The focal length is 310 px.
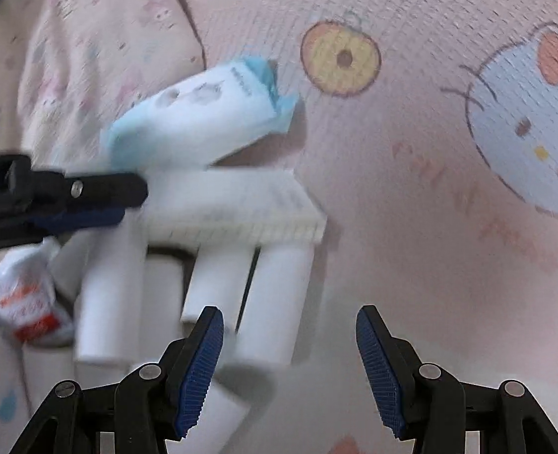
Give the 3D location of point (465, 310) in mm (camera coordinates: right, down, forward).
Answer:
(189, 84, 262)

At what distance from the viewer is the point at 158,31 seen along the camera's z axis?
23.8cm

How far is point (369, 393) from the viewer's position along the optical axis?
0.226 meters

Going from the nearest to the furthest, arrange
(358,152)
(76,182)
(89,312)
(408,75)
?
(76,182)
(89,312)
(408,75)
(358,152)

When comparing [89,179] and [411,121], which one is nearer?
[89,179]

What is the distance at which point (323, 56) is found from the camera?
0.737 ft

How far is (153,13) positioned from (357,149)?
9.52 inches

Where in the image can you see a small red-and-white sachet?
(23,299)

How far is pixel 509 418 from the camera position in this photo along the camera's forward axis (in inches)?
1.91

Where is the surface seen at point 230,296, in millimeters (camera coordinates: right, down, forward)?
(-35, 50, 213)

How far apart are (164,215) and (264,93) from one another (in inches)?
4.75

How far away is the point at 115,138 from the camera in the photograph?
0.722 ft

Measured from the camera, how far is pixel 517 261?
235 millimetres

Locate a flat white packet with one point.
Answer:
[232, 205]

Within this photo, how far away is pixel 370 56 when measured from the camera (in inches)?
8.23

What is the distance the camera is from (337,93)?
0.236 metres

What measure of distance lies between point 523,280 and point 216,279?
0.983ft

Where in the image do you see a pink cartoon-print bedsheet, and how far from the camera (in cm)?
(459, 244), 25.4 cm

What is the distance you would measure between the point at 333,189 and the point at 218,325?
0.192 m

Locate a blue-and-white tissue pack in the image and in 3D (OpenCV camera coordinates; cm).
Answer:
(197, 115), at (-6.2, -8.5, 21.7)

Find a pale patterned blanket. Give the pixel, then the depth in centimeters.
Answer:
(97,30), 20.9 centimeters

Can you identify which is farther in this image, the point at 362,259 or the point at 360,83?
the point at 362,259
